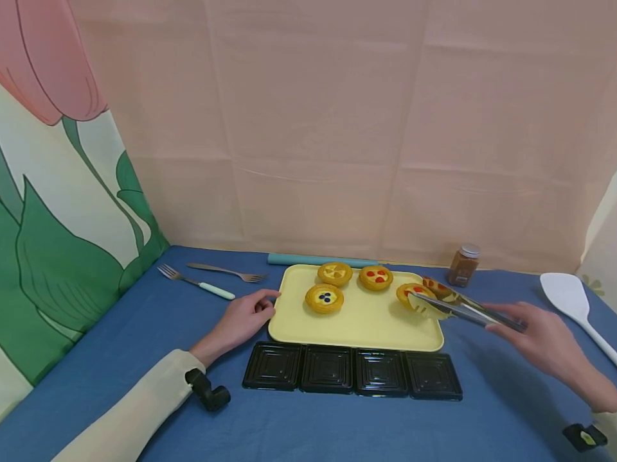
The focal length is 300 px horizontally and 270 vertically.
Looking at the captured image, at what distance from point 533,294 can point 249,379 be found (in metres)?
0.648

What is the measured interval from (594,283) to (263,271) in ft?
2.550

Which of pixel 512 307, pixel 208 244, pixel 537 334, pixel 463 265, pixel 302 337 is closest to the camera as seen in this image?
pixel 537 334

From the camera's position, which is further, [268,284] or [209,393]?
[268,284]

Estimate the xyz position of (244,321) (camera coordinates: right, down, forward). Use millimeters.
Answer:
(-100, 161, 499)

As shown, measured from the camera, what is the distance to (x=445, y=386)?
1.472 feet

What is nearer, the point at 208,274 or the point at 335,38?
the point at 335,38

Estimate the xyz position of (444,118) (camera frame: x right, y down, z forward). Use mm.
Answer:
(242, -223, 520)

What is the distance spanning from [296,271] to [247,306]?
0.563ft

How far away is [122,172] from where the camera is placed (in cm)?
62.0

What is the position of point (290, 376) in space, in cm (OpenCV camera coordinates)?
(-2.7, 24.7, 47.1)

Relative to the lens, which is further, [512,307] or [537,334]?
[512,307]

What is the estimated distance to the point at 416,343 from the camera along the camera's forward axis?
1.693 ft

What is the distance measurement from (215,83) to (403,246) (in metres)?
0.531

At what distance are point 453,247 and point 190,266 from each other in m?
0.612

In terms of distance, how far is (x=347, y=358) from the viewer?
49.1 centimetres

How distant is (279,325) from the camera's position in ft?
1.811

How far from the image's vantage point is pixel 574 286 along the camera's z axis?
2.018ft

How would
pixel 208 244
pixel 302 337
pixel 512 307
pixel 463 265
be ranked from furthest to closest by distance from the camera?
1. pixel 208 244
2. pixel 463 265
3. pixel 302 337
4. pixel 512 307

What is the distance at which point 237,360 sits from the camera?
1.617ft

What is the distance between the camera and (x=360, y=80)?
0.508 metres

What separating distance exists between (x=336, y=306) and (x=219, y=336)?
210 millimetres

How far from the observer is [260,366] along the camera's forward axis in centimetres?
48.0
